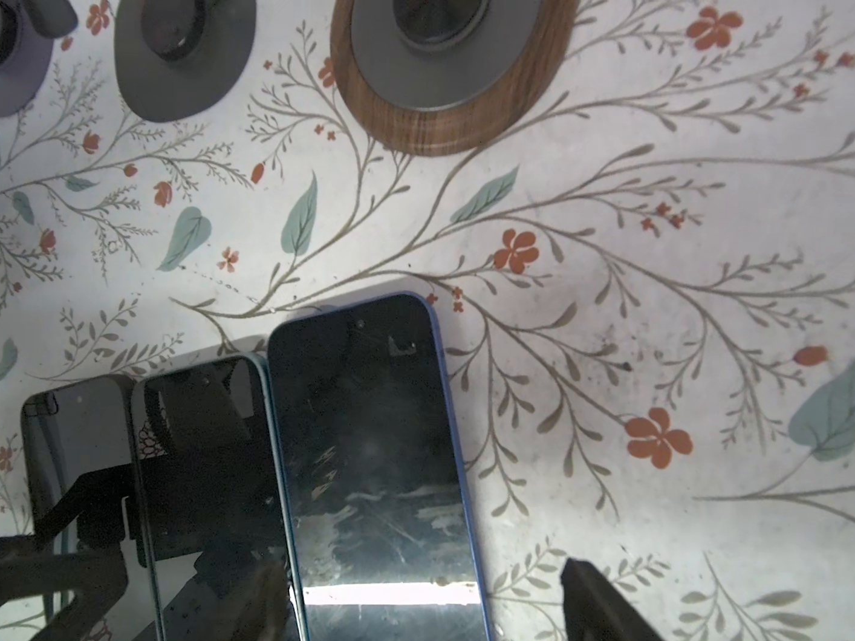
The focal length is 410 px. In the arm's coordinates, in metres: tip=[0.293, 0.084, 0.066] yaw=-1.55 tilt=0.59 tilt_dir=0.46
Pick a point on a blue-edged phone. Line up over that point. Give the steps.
Blue-edged phone: at (386, 572)
Spot straight below the gripper: (465, 518)
Gap right in the picture ≈ -0.029 m
Gap up in the picture ≈ -0.021 m
Picture right, in the arm's axes = (cos(yaw), sin(yaw)) = (cos(-1.55), sin(-1.55)) = (0.021, -1.000)
Picture up, in the arm's axes = (-sin(yaw), cos(yaw)) = (1.000, 0.021)
Move = gap right × picture right + gap up × picture up = -0.029 × (0.021, -1.000) + (-0.021) × (1.000, 0.021) = (-0.022, 0.029) m
Goal = tip + move = (0.293, 0.084) + (-0.022, 0.029) = (0.271, 0.113) m
Distance to move = √((-0.022)² + 0.029²) = 0.036 m
Lined up before the move (within 0.02 m)? 0.036 ≥ 0.02, so no
